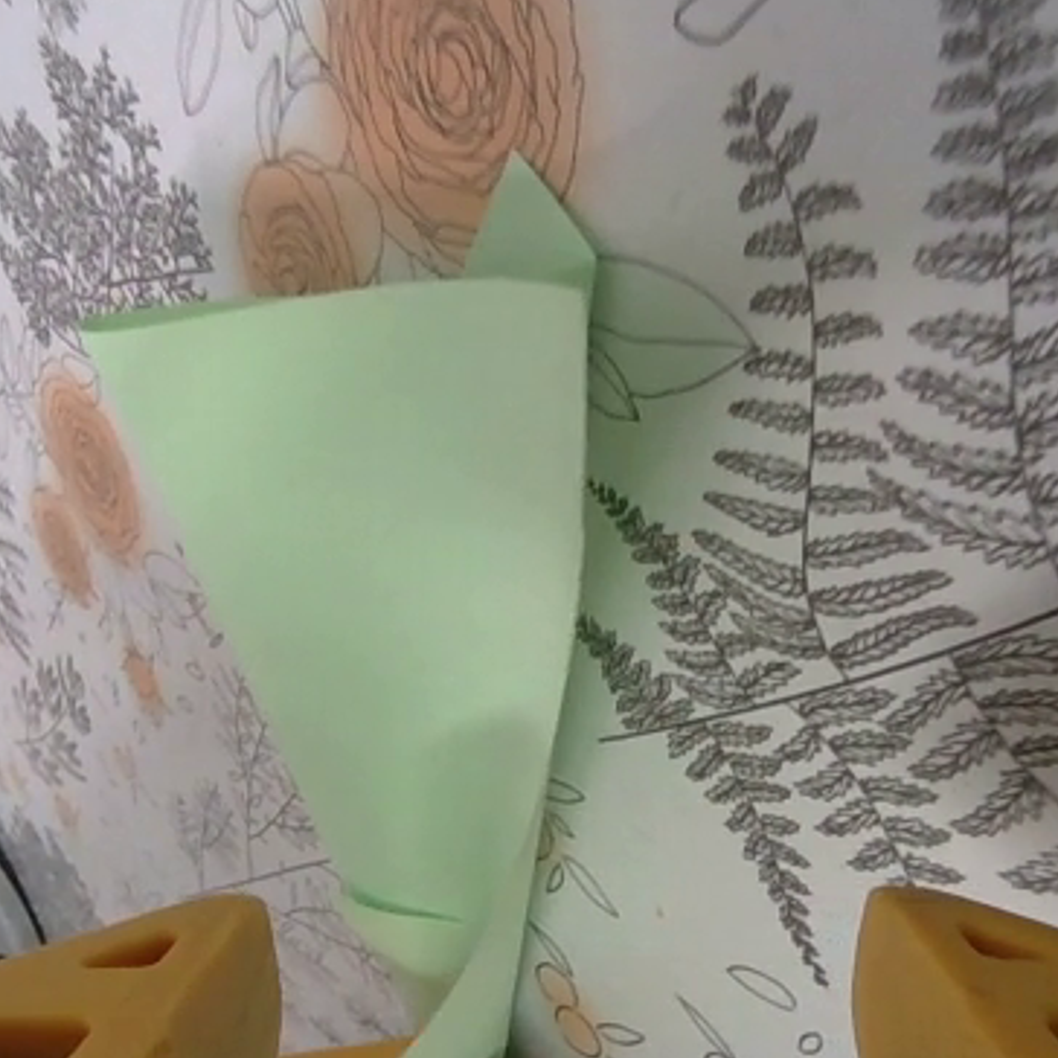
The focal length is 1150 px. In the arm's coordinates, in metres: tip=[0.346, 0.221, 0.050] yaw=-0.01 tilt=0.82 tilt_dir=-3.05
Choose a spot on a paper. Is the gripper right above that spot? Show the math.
Paper: pixel (361, 454)
Going straight down, the gripper lands at: (825, 750)
Offset right in the picture ≈ -0.057 m
Offset up in the picture ≈ 0.017 m
Picture right, in the arm's axes = (cos(yaw), sin(yaw)) = (cos(-0.01), sin(-0.01)) = (1.000, -0.010)
Picture up, in the arm's axes = (-sin(yaw), cos(yaw)) = (0.010, 1.000)
Move = offset right · picture right + offset up · picture up = -0.057 · (1.000, -0.010) + 0.017 · (0.010, 1.000) = (-0.057, 0.018) m
Goal = tip + move = (0.346, 0.221) + (-0.057, 0.018) = (0.289, 0.239) m
Length of the move = √((-0.057)² + 0.018²) = 0.060 m
Lined up (within 0.02 m)? 0.060 ≥ 0.02, so no
